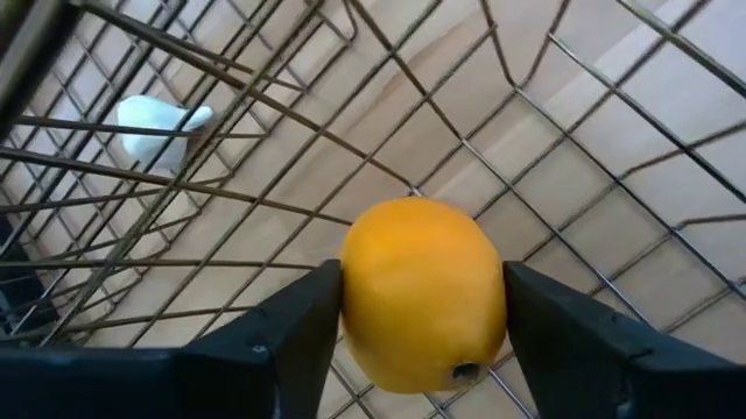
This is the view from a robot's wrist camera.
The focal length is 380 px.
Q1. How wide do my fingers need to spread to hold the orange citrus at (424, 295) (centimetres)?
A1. about 4.1 centimetres

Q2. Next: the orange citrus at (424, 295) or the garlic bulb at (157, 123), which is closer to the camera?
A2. the orange citrus

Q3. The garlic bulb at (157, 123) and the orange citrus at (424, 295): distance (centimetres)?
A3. about 16.5 centimetres

